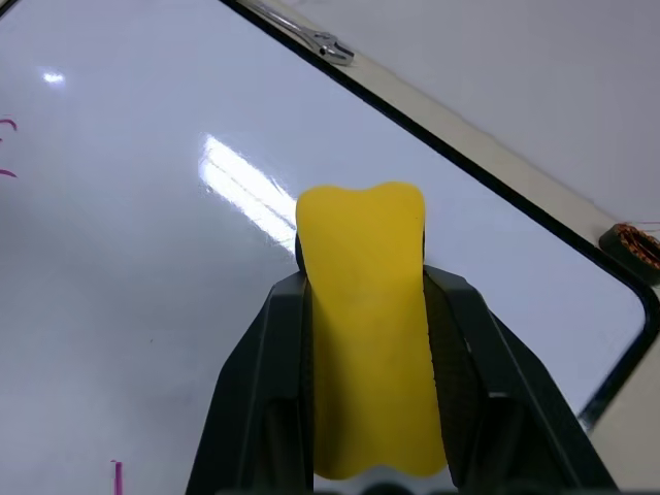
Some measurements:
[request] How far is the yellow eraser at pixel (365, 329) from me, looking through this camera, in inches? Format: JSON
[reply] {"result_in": 3.5}
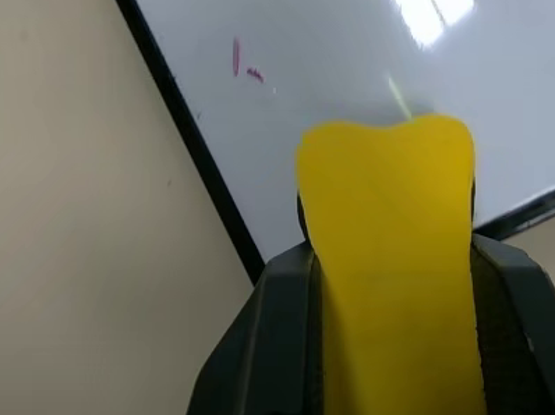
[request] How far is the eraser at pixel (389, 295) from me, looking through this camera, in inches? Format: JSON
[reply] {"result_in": 3.3}
